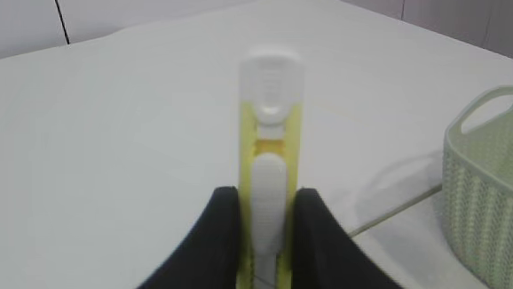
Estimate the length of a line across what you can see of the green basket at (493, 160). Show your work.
Real size ≈ 13.2 cm
Edges: (492, 90), (492, 288)
Size in pixels = 288 - 90 = 198 px
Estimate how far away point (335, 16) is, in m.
0.78
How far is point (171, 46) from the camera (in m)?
0.69
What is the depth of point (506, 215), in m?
0.24
